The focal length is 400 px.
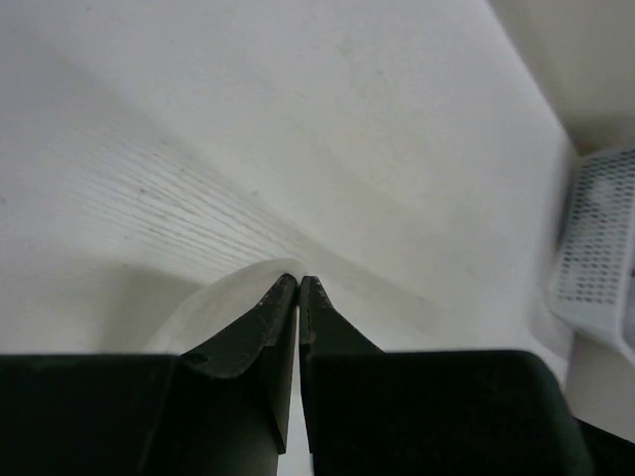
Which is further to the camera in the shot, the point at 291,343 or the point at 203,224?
the point at 203,224

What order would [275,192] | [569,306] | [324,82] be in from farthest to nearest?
[569,306]
[324,82]
[275,192]

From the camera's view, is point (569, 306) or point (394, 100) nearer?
point (394, 100)

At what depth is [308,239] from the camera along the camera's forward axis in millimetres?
320

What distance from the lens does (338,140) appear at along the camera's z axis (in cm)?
33.6

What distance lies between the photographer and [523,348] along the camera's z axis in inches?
23.17

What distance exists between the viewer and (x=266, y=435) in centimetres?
6.0

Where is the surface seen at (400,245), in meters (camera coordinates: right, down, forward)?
(0.081, 0.008, 0.395)

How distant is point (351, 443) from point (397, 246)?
0.369 metres

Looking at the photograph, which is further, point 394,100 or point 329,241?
point 394,100

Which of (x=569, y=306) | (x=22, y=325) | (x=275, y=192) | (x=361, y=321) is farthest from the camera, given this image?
(x=569, y=306)

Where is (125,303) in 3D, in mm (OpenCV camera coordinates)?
(-113, 38, 233)

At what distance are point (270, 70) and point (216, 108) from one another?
5.5 centimetres

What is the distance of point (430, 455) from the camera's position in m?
0.029

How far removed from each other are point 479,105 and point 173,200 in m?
0.391

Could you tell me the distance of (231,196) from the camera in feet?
0.901

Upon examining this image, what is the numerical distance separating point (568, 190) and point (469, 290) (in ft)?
1.113

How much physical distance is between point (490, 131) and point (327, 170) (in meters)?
0.278

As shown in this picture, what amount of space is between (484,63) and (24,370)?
0.553 metres

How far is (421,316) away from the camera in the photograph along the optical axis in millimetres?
421

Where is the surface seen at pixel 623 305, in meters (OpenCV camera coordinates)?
(0.409, 0.090, 0.536)

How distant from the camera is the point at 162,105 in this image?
24.2 cm

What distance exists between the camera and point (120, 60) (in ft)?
0.741
